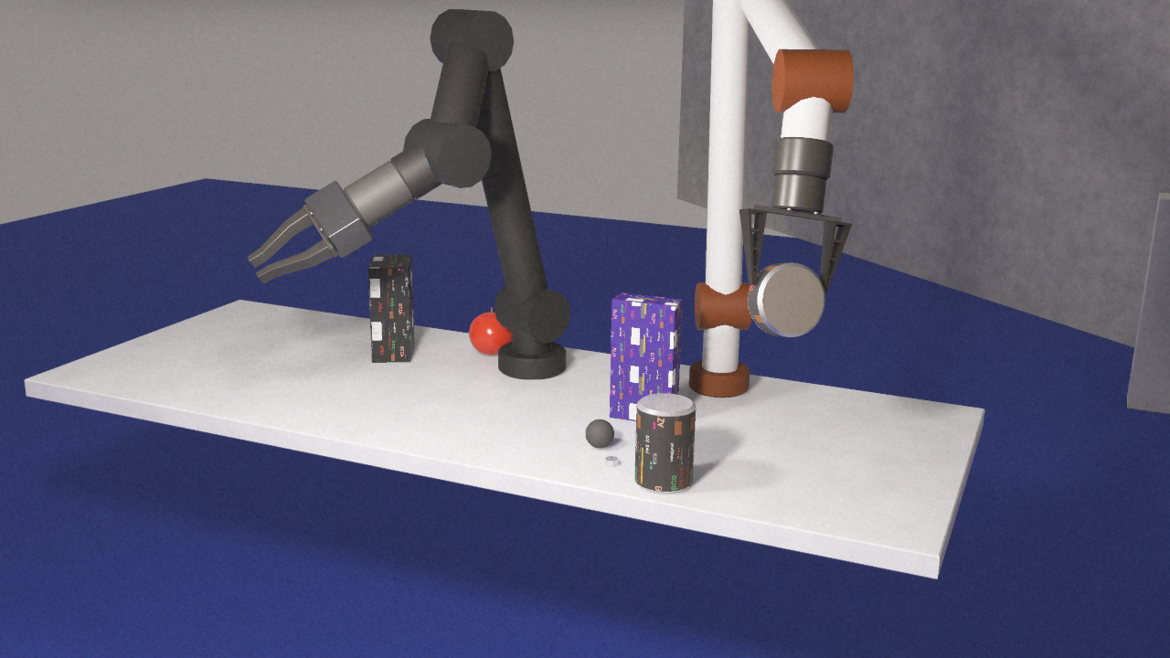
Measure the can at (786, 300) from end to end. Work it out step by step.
Actual size: about 9.0 cm
Edge pixels: (748, 300), (824, 300)
Size in pixels = 824 - 748 = 76 px
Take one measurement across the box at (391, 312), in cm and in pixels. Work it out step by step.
Actual size: about 17.6 cm
Edge pixels: (389, 255), (393, 362)
Size in pixels = sqrt((393 - 389)^2 + (362 - 255)^2) = 107 px
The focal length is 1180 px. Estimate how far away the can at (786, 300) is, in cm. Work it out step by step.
Depth = focal length * actual size / size in pixels = 1180 * 9.0 / 76 = 139.7 cm
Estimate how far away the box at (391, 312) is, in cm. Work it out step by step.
Depth = focal length * actual size / size in pixels = 1180 * 17.6 / 107 = 194.1 cm
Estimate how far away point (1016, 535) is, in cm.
295.1
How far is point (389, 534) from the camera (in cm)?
291.3
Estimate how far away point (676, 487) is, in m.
1.48
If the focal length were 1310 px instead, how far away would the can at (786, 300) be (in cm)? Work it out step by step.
Depth = focal length * actual size / size in pixels = 1310 * 9.0 / 76 = 155.1 cm
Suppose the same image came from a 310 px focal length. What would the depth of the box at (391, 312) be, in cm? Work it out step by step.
Depth = focal length * actual size / size in pixels = 310 * 17.6 / 107 = 51.0 cm
